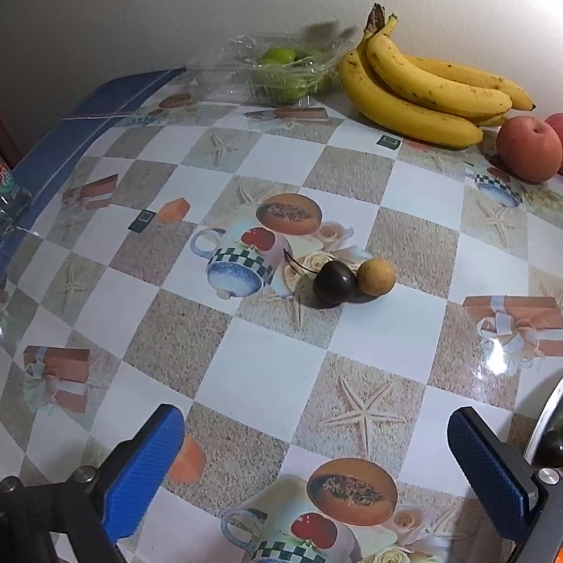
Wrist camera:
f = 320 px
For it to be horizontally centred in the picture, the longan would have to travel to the left.
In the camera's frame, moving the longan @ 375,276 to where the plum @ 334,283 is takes 2.6 cm left, 0.5 cm down and 0.3 cm forward.
